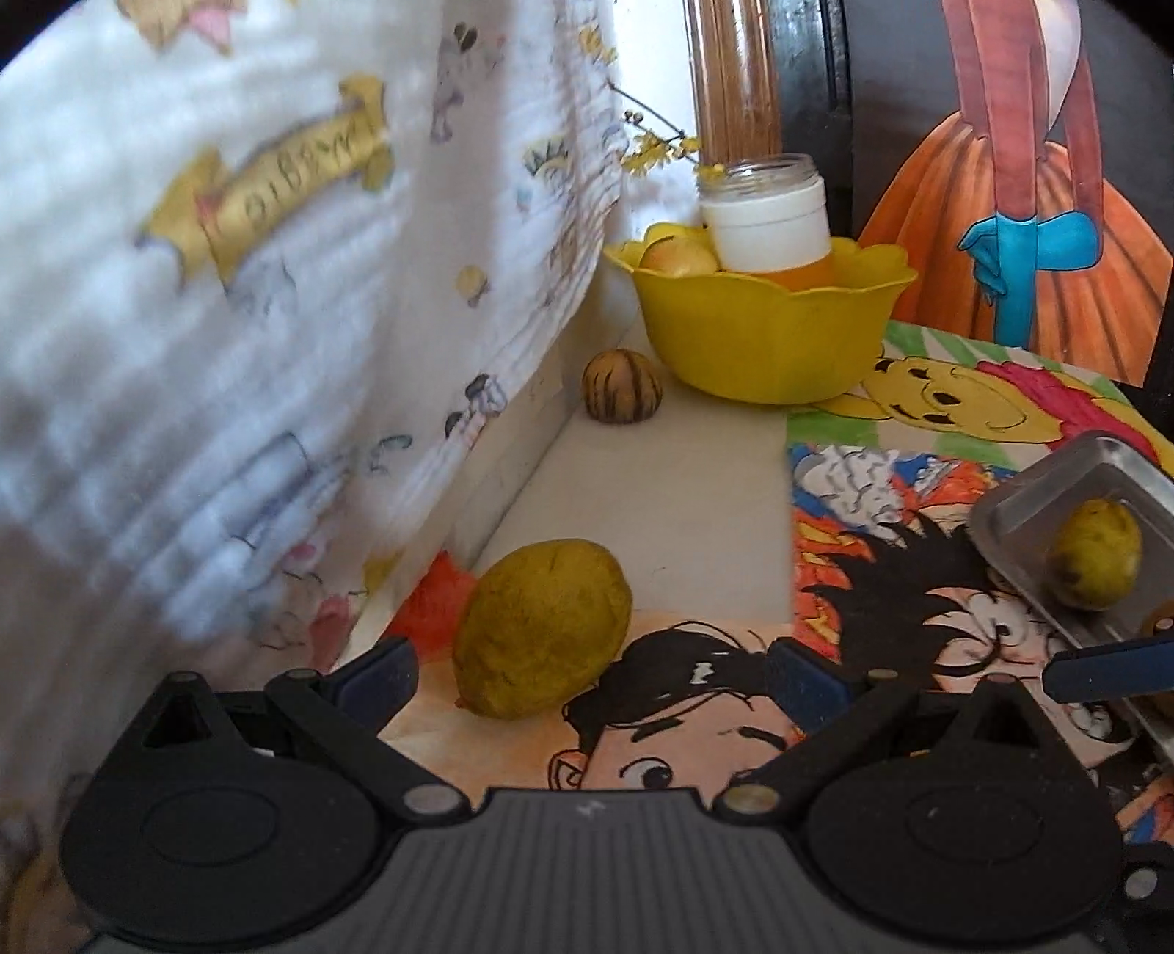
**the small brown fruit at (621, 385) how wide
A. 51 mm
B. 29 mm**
A

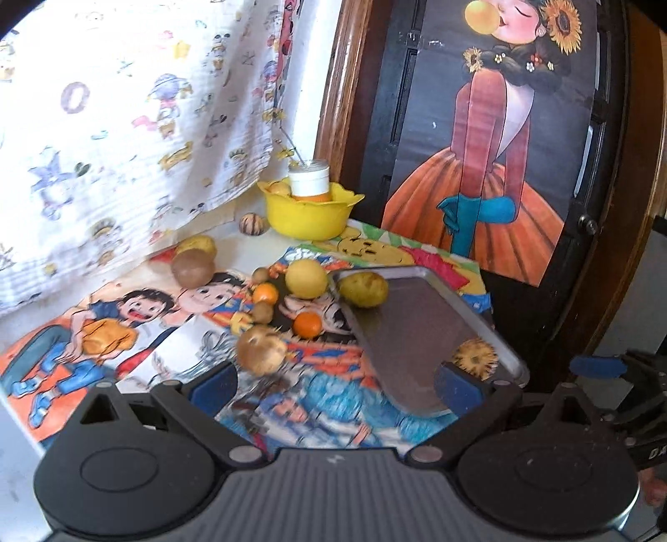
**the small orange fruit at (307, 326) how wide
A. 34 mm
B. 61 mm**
A

